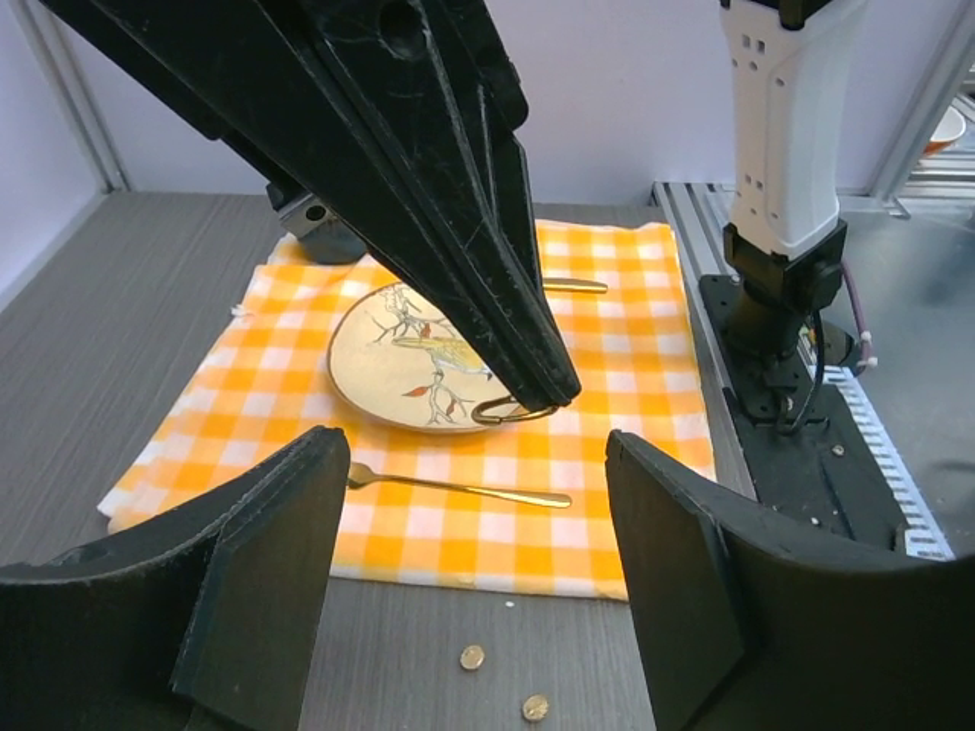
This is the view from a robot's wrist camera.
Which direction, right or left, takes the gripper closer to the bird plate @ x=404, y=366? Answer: Left.
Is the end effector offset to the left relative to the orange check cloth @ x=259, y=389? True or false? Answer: False.
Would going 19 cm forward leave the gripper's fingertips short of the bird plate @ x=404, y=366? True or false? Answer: True.
